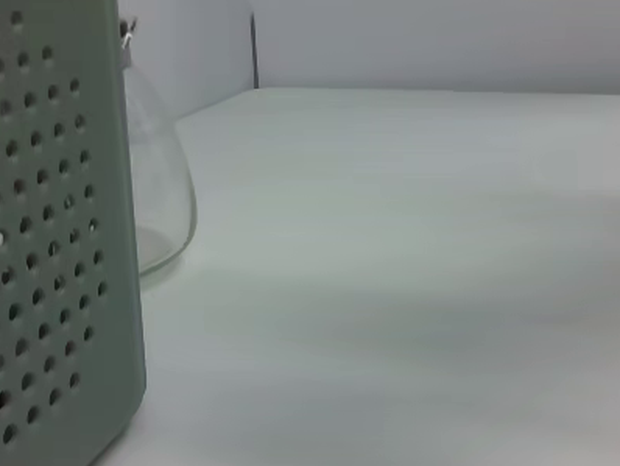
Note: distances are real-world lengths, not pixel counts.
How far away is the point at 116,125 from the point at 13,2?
0.186ft

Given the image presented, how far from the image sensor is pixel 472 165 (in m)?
0.605

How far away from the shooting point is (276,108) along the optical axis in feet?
2.641

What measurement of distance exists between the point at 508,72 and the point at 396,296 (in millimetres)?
450

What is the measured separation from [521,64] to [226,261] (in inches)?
17.01

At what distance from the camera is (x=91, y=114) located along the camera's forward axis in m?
0.268

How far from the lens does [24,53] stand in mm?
239

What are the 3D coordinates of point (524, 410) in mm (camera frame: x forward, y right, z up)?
(324, 72, -60)

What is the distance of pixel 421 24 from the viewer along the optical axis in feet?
2.723

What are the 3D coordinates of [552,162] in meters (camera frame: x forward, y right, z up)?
(0.599, 0.148, 0.043)

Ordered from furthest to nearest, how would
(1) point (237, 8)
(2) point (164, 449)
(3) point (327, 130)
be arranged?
(1) point (237, 8)
(3) point (327, 130)
(2) point (164, 449)

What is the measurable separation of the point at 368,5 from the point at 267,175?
288mm

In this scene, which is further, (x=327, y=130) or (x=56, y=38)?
(x=327, y=130)

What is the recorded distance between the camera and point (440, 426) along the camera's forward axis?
316 mm

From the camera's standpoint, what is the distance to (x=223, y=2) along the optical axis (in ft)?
2.729

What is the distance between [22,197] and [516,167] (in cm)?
40.7

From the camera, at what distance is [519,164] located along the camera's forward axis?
0.600m

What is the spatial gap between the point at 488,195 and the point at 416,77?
32.3 centimetres

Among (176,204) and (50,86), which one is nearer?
(50,86)

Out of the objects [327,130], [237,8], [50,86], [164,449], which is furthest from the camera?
[237,8]

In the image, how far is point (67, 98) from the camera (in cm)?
25.8

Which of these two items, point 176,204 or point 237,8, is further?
point 237,8

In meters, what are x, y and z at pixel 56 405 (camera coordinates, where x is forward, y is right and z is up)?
(0.263, -0.072, -0.049)
